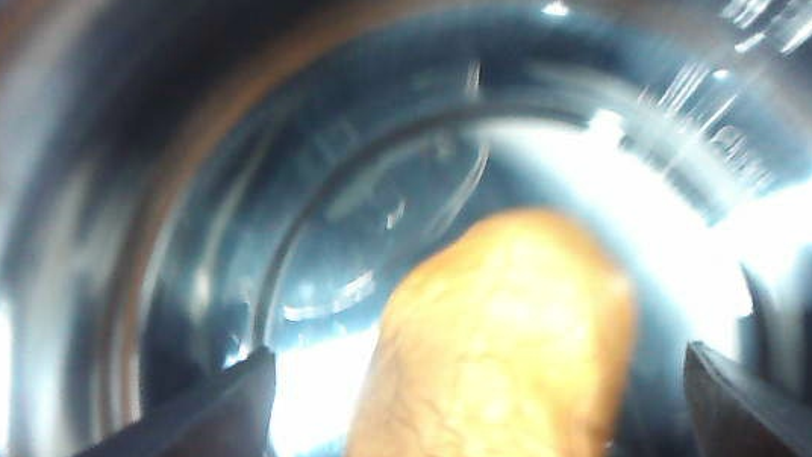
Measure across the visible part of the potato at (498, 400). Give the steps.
Physical span ≈ 4.3 cm
Edge pixels: (367, 375), (614, 422)
Apparent span = √((614 - 367)² + (422 - 375)²) = 251 px
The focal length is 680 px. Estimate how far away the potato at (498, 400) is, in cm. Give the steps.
Depth = focal length · physical span / apparent span = 680 · 4.3 / 251 = 11.6 cm
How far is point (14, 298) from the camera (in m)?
0.134
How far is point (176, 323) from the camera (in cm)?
17.4
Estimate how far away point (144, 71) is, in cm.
14.3
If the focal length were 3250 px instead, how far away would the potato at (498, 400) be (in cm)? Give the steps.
Depth = focal length · physical span / apparent span = 3250 · 4.3 / 251 = 55.7 cm
